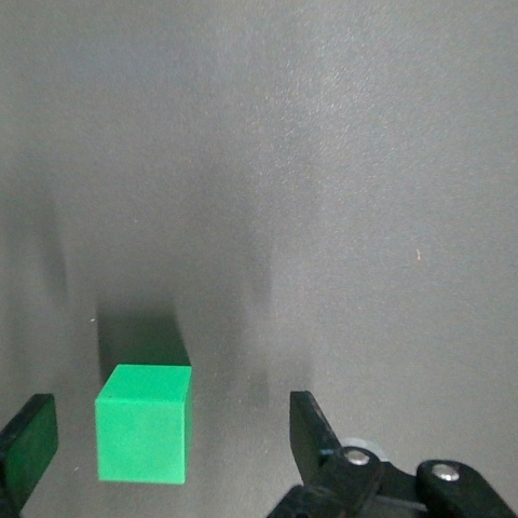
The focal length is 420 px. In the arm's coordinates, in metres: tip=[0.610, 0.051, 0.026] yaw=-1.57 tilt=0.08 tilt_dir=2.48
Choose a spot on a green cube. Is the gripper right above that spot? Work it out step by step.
Green cube: pixel (144, 405)
Spot straight below the gripper: (174, 421)
Error right in the image ≈ -0.011 m
Error up in the image ≈ 0.009 m
Image right, in the arm's axes = (cos(yaw), sin(yaw)) = (cos(-1.57), sin(-1.57)) = (0.001, -1.000)
Image up, in the arm's axes = (-sin(yaw), cos(yaw)) = (1.000, 0.001)
Move = error right × image right + error up × image up = -0.011 × (0.001, -1.000) + 0.009 × (1.000, 0.001) = (0.009, 0.011) m
Target = tip + move = (0.610, 0.051) + (0.009, 0.011) = (0.619, 0.062) m
Length of the move = √(0.009² + 0.011²) = 0.014 m
Lined up (within 0.02 m)? 0.014 < 0.02, so yes
